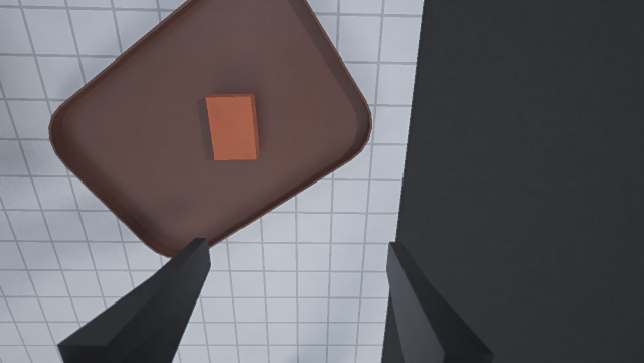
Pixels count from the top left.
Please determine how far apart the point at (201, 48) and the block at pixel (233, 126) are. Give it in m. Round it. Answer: ~0.08 m
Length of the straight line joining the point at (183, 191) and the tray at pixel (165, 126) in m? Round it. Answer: ~0.07 m
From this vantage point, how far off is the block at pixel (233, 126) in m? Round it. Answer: ~0.31 m
